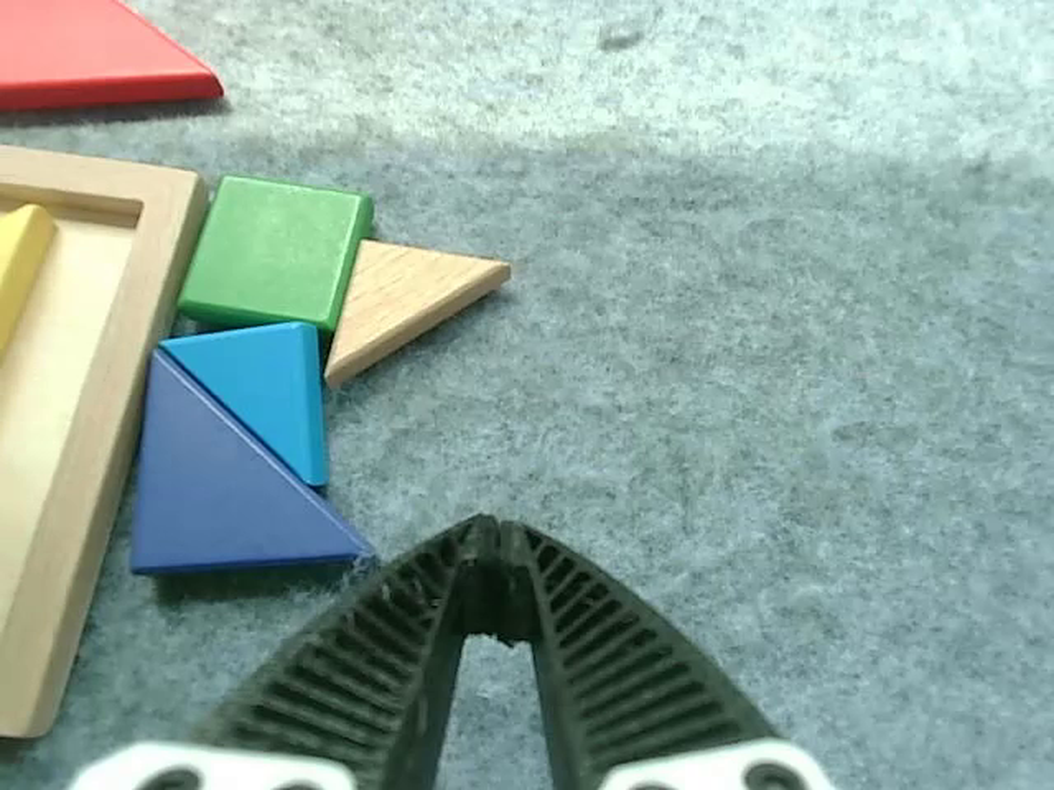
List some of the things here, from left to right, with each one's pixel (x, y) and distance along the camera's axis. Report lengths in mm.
- yellow block: [27, 232]; 165 mm
- red block: [53, 53]; 178 mm
- wooden tray: [111, 277]; 166 mm
- dark blue triangle block: [211, 496]; 148 mm
- green square block: [267, 252]; 166 mm
- dark blue triangle block: [267, 377]; 155 mm
- natural wood triangle block: [396, 295]; 164 mm

